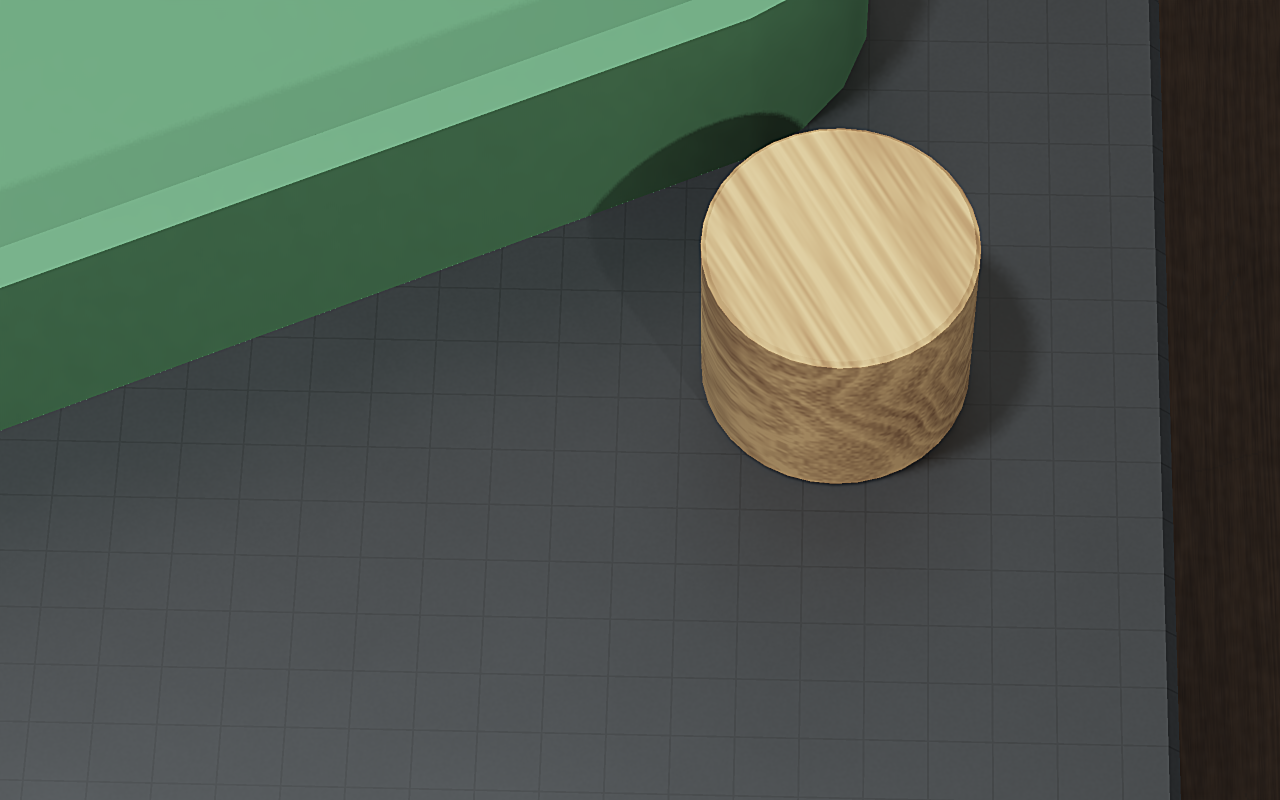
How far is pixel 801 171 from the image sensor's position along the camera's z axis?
786 mm

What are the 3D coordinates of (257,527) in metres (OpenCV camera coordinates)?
(-0.064, 0.022, 0.801)

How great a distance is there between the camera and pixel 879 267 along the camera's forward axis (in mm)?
777

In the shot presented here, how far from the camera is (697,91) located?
2.659ft

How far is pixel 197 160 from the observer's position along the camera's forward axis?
83.4 centimetres

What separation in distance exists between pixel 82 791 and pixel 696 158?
155 mm

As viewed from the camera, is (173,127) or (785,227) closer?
(785,227)

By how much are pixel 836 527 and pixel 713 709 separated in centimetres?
4.0

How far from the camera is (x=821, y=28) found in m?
0.817

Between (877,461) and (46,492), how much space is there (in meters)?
0.141

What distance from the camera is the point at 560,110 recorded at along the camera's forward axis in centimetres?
79.8

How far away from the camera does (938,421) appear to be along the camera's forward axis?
0.799 meters

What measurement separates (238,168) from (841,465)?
0.112 m

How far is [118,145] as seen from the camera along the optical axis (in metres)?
0.835

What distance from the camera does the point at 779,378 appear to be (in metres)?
0.777

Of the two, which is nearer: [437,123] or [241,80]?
[437,123]

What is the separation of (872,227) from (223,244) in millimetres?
108

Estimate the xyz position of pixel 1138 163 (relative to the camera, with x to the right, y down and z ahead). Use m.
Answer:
(0.088, -0.042, 0.834)

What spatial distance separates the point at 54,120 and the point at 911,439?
0.164 m

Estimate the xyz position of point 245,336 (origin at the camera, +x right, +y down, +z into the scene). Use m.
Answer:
(-0.068, -0.011, 0.818)
